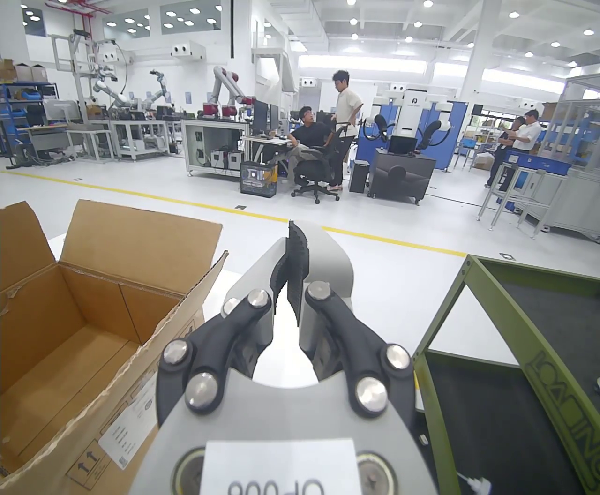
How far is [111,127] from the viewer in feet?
13.335

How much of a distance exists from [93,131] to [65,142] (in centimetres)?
72.7

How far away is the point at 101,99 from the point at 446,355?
6.516 m

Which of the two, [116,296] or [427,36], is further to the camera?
[427,36]

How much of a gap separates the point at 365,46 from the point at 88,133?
7.032 metres

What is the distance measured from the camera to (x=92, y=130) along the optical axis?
400.5cm

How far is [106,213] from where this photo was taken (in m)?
0.385

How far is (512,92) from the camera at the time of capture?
533.4cm

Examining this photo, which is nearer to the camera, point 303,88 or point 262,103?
point 262,103

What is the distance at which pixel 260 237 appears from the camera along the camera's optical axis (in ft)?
6.865

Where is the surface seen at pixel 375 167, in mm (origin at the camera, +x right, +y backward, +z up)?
(1308, -3355, 1121)

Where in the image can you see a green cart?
[553, 385]

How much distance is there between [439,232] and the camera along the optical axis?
2556mm

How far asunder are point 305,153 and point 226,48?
4590 mm

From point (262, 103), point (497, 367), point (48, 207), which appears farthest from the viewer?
point (262, 103)

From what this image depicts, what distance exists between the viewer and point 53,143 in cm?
388.0

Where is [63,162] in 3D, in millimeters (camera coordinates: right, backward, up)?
(-4113, -3900, 1438)

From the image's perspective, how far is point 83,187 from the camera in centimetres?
285.6
